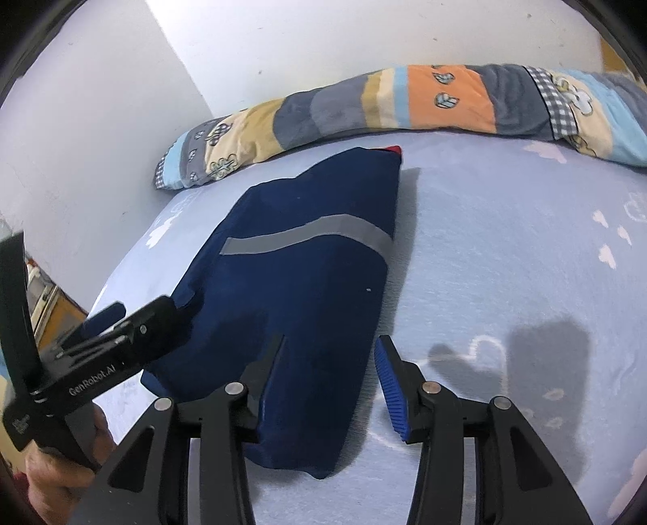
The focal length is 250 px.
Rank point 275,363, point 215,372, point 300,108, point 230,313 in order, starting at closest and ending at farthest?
point 275,363, point 215,372, point 230,313, point 300,108

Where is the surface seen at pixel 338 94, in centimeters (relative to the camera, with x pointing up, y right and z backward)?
(37.9, 2.1, -41.6)

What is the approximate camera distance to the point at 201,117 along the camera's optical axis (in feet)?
3.043

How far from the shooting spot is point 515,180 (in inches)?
10.09

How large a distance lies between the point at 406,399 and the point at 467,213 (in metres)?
0.249

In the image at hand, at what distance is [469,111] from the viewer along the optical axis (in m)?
0.325

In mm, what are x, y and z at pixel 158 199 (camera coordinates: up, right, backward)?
(304, -669, -781)

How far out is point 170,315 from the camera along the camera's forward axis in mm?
146

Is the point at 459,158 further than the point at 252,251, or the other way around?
the point at 459,158

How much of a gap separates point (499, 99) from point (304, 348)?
0.517m

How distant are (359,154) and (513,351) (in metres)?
0.275

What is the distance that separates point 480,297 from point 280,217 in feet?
0.720

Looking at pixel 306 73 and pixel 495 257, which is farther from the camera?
pixel 306 73

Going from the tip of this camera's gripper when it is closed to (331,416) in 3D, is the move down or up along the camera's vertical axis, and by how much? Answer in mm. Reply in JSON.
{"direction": "down", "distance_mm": 57}

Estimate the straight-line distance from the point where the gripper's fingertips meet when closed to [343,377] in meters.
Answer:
0.045

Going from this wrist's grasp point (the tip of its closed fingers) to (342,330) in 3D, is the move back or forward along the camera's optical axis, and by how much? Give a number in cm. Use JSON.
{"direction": "forward", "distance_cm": 4.2}

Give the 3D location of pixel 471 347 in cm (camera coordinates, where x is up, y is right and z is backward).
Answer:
(-5.4, 11.0, -16.2)

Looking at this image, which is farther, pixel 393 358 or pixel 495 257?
pixel 495 257

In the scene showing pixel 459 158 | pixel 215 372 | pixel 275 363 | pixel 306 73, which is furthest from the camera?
pixel 306 73

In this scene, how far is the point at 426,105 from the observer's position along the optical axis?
1.172 ft

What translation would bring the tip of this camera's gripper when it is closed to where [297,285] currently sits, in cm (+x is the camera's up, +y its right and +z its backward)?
(3.0, -2.5, -6.5)

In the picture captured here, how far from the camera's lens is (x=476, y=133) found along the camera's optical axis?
0.359 metres

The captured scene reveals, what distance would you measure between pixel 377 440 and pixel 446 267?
0.533ft

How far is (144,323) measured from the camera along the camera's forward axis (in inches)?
4.84

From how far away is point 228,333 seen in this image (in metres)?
0.210

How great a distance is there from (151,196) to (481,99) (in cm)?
106.7

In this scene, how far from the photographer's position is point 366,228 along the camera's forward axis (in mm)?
212
